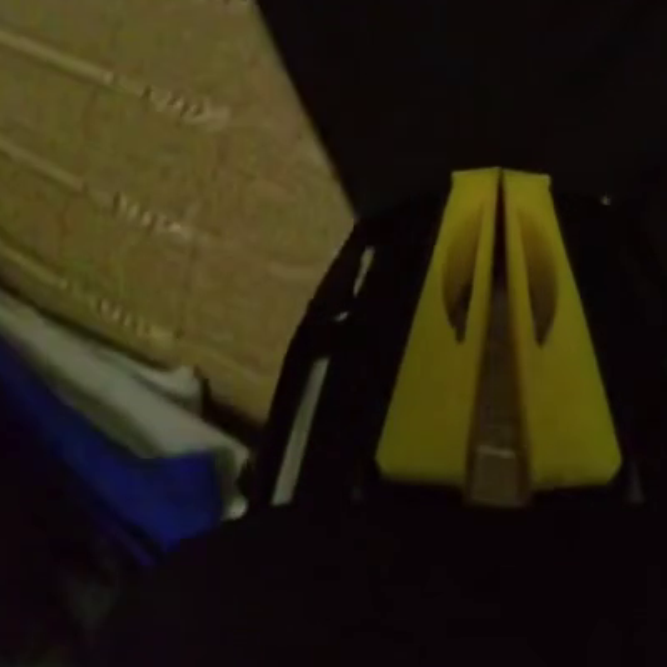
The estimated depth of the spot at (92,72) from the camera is 31.0cm.
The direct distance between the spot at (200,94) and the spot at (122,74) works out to 7.1cm.
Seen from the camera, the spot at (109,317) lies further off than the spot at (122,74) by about 6.6cm.
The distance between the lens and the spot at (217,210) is 31.9cm.
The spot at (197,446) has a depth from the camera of 30.6cm.
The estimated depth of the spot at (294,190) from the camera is 30.2cm.
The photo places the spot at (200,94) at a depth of 29.5cm.
